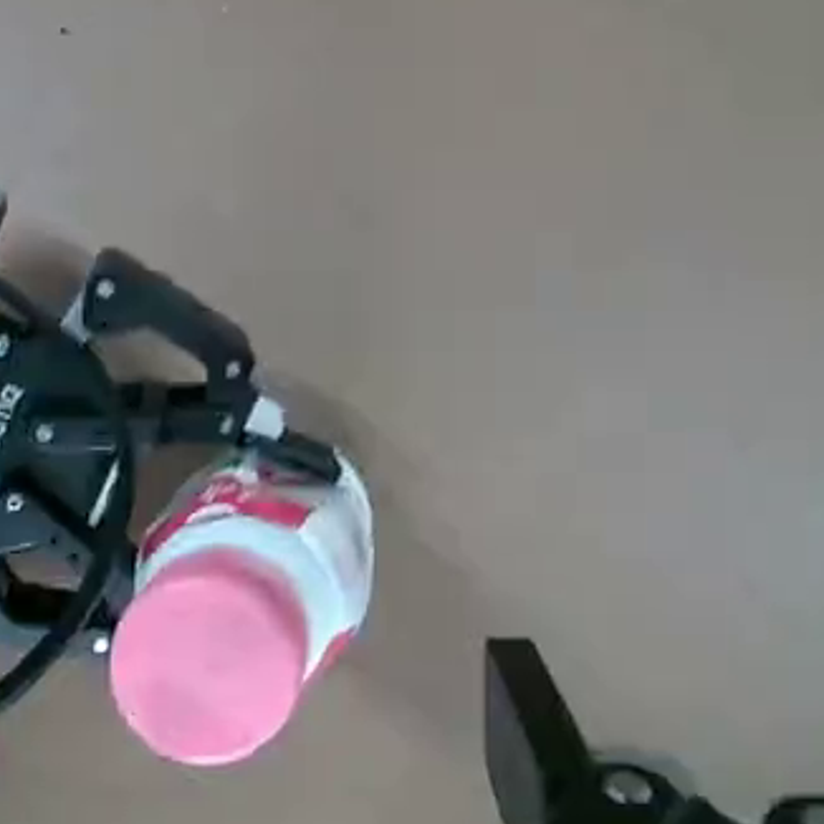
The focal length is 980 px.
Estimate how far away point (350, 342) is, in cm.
41.0
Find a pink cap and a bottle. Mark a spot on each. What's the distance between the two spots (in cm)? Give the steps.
Pink cap: at (211, 640), depth: about 22.5 cm
Bottle: at (251, 600), depth: about 22.6 cm
Difference across the image: about 1.3 cm
Depth difference = 22.6 - 22.5 = 0.1 cm
Straight-line distance = sqrt(difference across the image^2 + depth difference^2) = sqrt(1.3^2 + 0.1^2) = 1.3 cm
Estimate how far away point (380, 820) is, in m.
0.39
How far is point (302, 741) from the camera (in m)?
0.39
